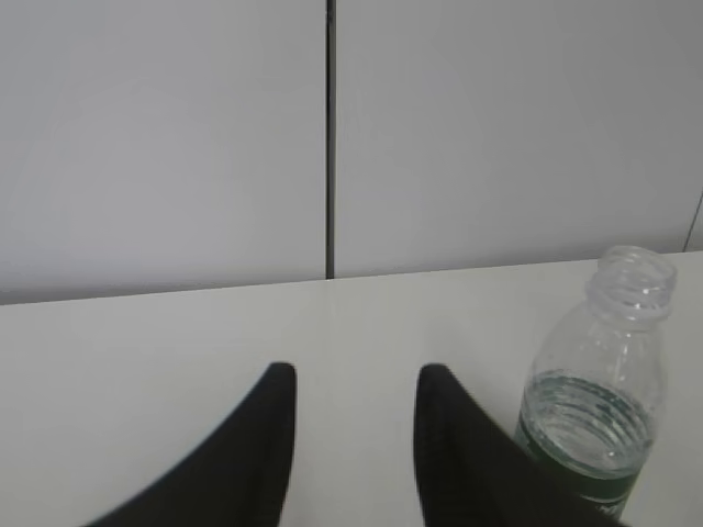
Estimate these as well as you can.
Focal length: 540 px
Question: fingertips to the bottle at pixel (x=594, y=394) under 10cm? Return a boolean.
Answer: False

